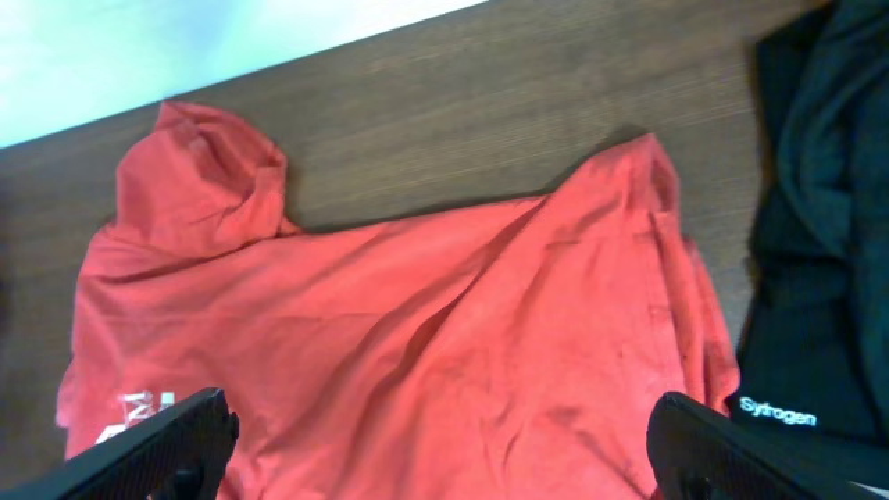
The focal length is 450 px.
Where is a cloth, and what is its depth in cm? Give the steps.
Position in the image: (446, 352)
Opposite edges: (77, 292), (728, 337)
Size in the image = sqrt((728 - 77)^2 + (337 - 292)^2) = 653 px
True size ≈ 60.3 cm
Depth = focal length * true size / size in the image = 450 * 60.3 / 653 = 41.6 cm
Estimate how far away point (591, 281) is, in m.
0.36
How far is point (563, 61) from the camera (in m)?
0.38
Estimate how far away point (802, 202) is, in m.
0.32
